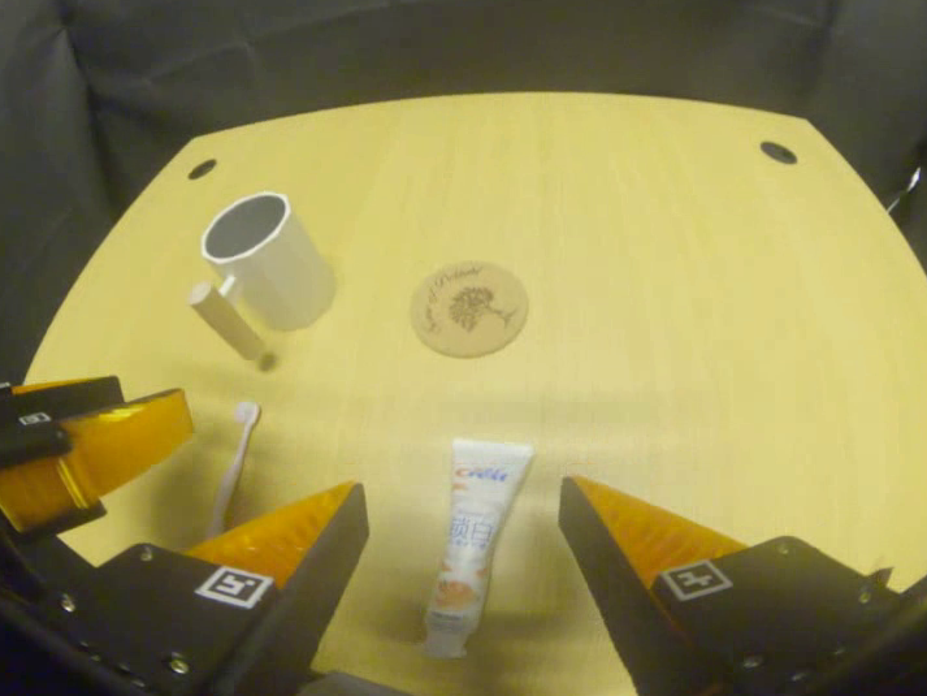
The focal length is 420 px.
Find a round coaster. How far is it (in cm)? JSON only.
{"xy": [471, 295], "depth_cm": 33.5}
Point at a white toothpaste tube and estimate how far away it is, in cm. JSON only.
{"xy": [489, 465], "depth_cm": 21.8}
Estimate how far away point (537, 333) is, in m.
0.309
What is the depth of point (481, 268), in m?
0.354
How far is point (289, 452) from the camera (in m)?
0.269
